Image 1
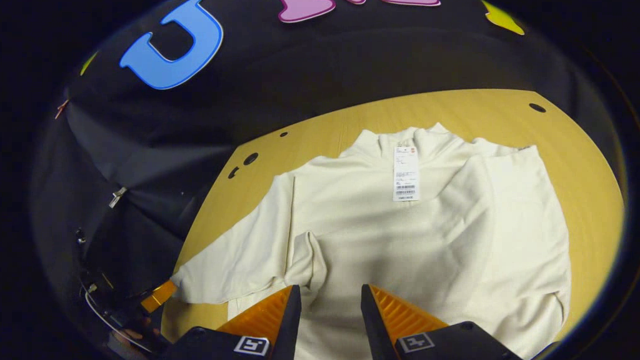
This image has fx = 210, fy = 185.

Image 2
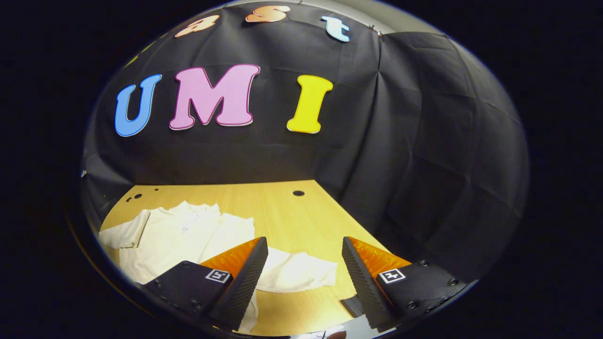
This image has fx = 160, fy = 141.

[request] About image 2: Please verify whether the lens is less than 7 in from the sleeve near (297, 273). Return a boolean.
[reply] false
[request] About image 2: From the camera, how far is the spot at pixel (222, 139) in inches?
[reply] The camera is 21.6 in from the spot at pixel (222, 139).
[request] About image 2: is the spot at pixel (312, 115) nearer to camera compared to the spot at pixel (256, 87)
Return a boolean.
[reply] false
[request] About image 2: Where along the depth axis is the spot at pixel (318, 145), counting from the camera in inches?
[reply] The spot at pixel (318, 145) sits about 30.0 in away.
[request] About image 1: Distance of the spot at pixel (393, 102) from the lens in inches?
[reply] It's roughly 18.3 in from the lens.
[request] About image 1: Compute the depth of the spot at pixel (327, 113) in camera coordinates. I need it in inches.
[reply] The spot at pixel (327, 113) sits about 22.3 in away.
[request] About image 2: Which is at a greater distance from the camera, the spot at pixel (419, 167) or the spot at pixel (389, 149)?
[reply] The spot at pixel (389, 149) is deeper.
